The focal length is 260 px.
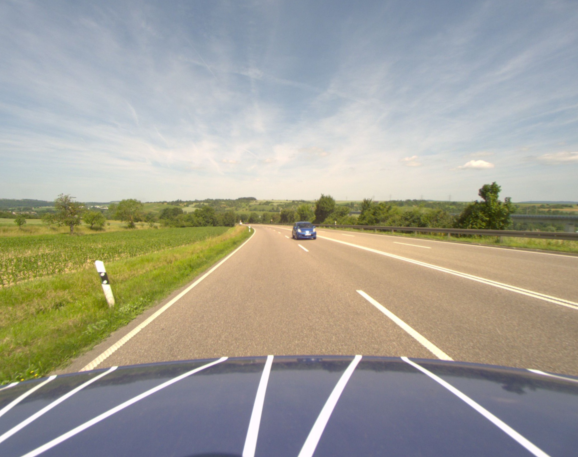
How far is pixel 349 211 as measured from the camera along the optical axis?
5525cm

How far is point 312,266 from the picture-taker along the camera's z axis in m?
9.88

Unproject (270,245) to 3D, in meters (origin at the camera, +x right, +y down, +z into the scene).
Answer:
(-1.43, 1.22, 18.70)

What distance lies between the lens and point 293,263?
1055 centimetres

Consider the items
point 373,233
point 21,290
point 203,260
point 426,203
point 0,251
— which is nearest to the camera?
point 21,290

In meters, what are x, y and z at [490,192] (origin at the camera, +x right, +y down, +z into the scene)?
(13.69, -2.48, 18.79)

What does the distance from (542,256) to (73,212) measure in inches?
2029

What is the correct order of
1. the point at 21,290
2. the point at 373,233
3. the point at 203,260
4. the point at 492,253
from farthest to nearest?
the point at 373,233 → the point at 492,253 → the point at 203,260 → the point at 21,290

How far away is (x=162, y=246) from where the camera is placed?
904 inches

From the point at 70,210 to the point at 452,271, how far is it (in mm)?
49337

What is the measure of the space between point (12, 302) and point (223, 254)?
8.09 metres

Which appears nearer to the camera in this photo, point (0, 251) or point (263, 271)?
point (263, 271)

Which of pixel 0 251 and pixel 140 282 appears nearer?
pixel 140 282

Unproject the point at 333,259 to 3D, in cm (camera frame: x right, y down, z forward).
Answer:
(189, 132, 1145)

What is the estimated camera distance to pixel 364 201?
41570 millimetres

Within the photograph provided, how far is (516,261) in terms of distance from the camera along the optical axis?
10362 mm

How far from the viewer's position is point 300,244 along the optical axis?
1890 cm

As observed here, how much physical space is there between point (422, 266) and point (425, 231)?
1324 centimetres

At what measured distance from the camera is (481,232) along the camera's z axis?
15876 millimetres

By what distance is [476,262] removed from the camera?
10.1 meters

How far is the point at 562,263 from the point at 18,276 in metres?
19.9

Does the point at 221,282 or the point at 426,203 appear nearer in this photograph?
the point at 221,282

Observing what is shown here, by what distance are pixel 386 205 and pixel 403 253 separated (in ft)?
82.1
